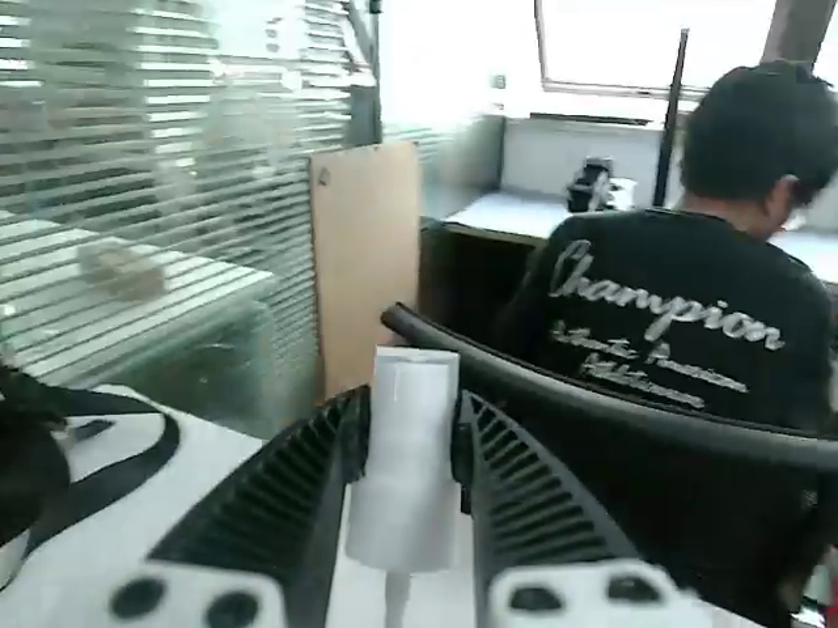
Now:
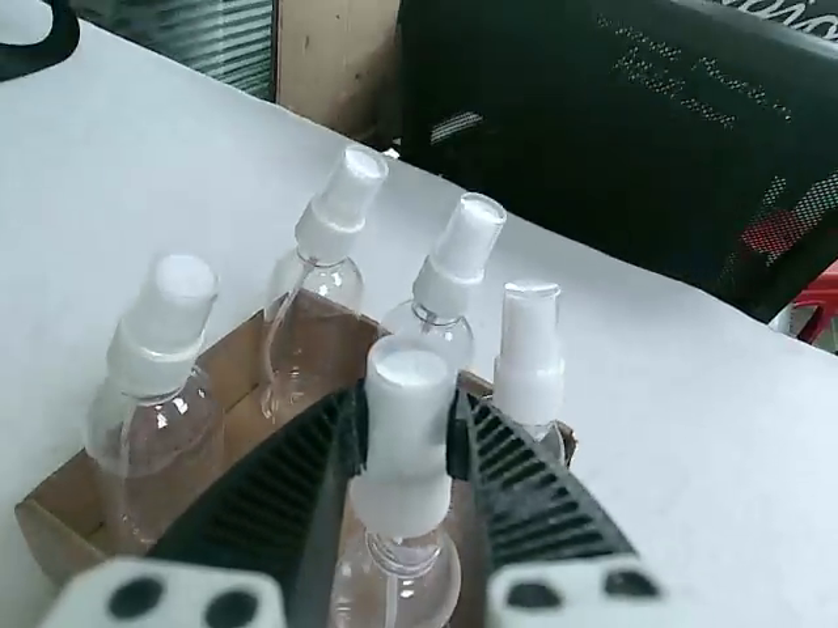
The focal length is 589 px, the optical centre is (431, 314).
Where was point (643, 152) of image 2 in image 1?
[587, 466]
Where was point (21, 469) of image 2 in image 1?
out of view
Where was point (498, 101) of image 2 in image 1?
hidden
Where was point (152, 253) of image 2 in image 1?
out of view
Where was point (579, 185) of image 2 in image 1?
hidden
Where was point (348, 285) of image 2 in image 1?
out of view
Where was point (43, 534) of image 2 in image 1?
out of view
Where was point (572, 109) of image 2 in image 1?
hidden
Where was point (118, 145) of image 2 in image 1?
hidden
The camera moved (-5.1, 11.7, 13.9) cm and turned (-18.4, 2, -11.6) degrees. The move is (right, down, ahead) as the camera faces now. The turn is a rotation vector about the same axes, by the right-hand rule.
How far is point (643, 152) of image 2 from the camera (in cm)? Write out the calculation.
Match in image 1: (587, 466)
Lens distortion: small
Without the rotation = (587, 466) rotated by (18.4, -2, 11.6) degrees = (546, 299)
Shift in y = 299 − 152 = 147 px
Pixels from centre = 299 − 314 = -15 px
Depth = (focal length × move down − pixels from centre × move ahead) ÷ shift = (589 × 11.7 − (-15) × 13.9) ÷ 147 = (6891.3 − (-208.5)) ÷ 147 = 7099.8 ÷ 147 = 48.3 cm
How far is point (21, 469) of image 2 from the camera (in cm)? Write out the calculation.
Match in image 1: out of view, so can't triangulate
Estimated depth ≈ 25.7 cm
